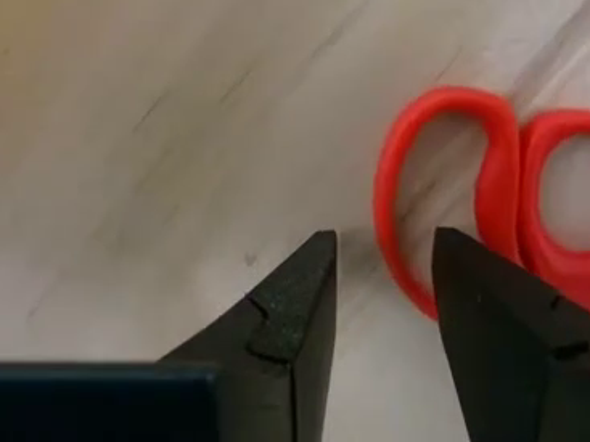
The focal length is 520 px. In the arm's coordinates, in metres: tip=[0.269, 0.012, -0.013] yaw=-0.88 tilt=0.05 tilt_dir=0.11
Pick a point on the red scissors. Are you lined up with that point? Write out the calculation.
Red scissors: at (515, 196)
Going straight down, the gripper lands at: (386, 249)
Gap right in the image ≈ 0.026 m
Gap up in the image ≈ 0.012 m
Image right, in the arm's axes = (cos(yaw), sin(yaw)) = (cos(-0.88), sin(-0.88)) = (0.637, -0.771)
Image up, in the arm's axes = (-sin(yaw), cos(yaw)) = (0.771, 0.637)
Move = gap right · image right + gap up · image up = 0.026 · (0.637, -0.771) + 0.012 · (0.771, 0.637) = (0.026, -0.012) m
Goal = tip + move = (0.269, 0.012) + (0.026, -0.012) = (0.295, 0.000) m
Distance to move = √(0.026² + (-0.012)²) = 0.029 m
Lined up (within 0.02 m)? 0.029 ≥ 0.02, so no
